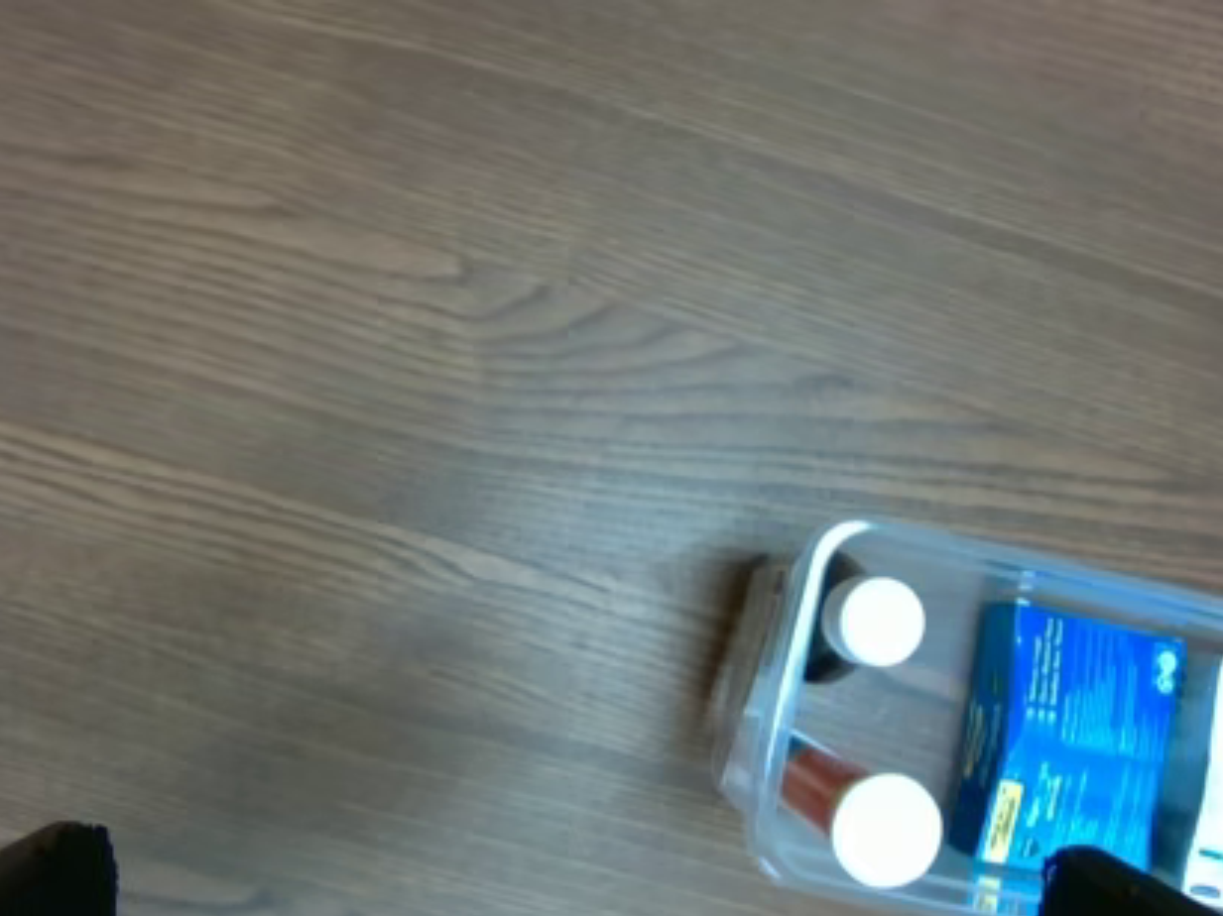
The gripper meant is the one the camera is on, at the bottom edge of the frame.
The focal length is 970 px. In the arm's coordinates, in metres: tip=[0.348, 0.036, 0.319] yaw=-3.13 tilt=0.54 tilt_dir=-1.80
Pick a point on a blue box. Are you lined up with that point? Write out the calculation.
Blue box: at (1075, 673)
Going straight down, the gripper lands at: (460, 663)
Offset right in the image: about 0.262 m
Offset up in the image: about -0.002 m
Image right, in the arm's axes = (cos(yaw), sin(yaw)) = (cos(-3.13), sin(-3.13)) = (-1.000, -0.012)
Image up, in the arm's axes = (-sin(yaw), cos(yaw)) = (0.012, -1.000)
Move = offset right * image right + offset up * image up = 0.262 * (-1.000, -0.012) + (-0.002) * (0.012, -1.000) = (-0.262, -0.001) m
Target = tip + move = (0.348, 0.036) + (-0.262, -0.001) = (0.086, 0.035) m
Length of the move = sqrt((-0.262)^2 + (-0.001)^2) = 0.262 m
Lined up (within 0.02 m)? 0.262 >= 0.02, so no
